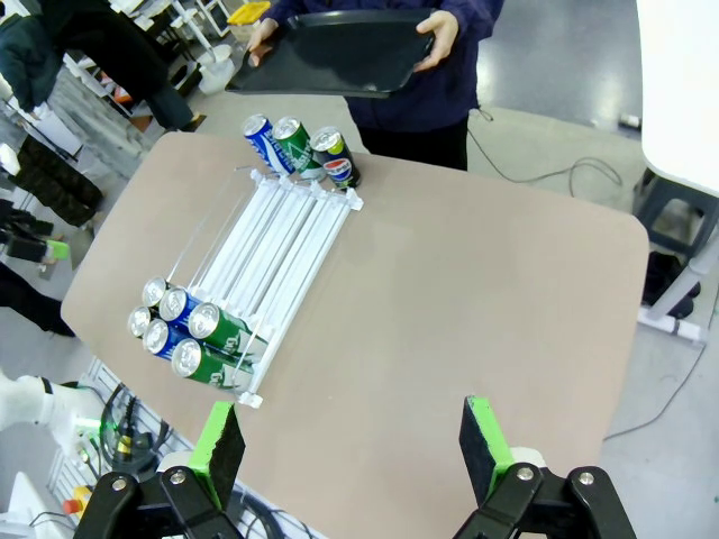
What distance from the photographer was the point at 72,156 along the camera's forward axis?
2917 mm

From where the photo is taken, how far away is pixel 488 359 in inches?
20.41

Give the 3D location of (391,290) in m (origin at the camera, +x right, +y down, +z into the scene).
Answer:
(0.046, 0.016, 0.604)

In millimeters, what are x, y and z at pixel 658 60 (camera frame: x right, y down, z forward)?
(645, -474, 620)

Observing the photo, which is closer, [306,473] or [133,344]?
[306,473]

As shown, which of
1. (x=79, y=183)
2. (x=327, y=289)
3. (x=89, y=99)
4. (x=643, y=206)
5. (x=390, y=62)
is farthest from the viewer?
(x=79, y=183)

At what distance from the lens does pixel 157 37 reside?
227.0 centimetres

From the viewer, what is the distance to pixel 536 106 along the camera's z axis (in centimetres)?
173.3

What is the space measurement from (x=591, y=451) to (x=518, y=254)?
294 mm

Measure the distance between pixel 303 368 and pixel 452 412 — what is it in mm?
227

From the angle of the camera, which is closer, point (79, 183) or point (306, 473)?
point (306, 473)

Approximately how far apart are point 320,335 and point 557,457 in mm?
378

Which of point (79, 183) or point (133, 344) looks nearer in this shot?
point (133, 344)

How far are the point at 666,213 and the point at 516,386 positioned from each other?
1.401m

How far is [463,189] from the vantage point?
632mm

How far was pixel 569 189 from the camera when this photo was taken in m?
1.519

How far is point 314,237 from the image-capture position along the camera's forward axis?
682 millimetres

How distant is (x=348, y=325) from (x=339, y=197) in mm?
227

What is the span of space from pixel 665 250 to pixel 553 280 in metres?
1.219

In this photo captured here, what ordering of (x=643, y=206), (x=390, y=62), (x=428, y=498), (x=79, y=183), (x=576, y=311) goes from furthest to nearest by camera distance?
(x=79, y=183), (x=643, y=206), (x=390, y=62), (x=576, y=311), (x=428, y=498)

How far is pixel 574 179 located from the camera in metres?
1.527

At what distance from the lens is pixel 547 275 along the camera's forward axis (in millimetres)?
536

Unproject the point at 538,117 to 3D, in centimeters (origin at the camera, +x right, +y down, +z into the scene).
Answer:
(84.0, -76.4, 170.6)
